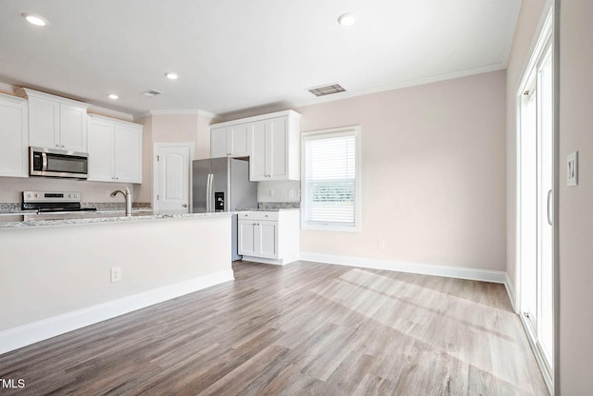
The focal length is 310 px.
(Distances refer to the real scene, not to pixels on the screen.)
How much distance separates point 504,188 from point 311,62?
271cm

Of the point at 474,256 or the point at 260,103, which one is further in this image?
the point at 260,103

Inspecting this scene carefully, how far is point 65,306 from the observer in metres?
2.35

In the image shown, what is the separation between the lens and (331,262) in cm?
474

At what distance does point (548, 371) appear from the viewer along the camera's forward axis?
1666mm

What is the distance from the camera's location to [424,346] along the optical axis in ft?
6.93

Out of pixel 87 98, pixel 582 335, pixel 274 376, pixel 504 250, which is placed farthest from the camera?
pixel 87 98

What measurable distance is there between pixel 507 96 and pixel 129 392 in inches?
169

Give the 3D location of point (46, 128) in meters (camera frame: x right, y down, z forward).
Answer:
(-3.58, -0.99, 4.41)

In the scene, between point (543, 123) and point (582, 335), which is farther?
point (543, 123)

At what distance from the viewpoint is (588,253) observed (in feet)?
3.47

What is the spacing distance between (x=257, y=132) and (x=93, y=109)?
9.41 ft

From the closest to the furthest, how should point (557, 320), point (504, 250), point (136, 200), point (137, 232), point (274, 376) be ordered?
1. point (557, 320)
2. point (274, 376)
3. point (137, 232)
4. point (504, 250)
5. point (136, 200)

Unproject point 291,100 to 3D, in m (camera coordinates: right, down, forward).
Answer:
(-0.08, -1.58, 4.98)

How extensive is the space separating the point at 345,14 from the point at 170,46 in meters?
1.83

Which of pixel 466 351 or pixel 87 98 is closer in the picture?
pixel 466 351

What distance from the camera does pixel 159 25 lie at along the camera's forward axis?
112 inches

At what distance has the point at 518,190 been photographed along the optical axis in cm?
269

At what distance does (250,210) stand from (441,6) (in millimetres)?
3565

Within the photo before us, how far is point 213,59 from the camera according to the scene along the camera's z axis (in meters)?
3.55

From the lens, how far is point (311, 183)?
196 inches

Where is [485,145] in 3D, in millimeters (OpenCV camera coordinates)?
(2283, -636, 3694)

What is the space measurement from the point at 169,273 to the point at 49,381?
143 cm
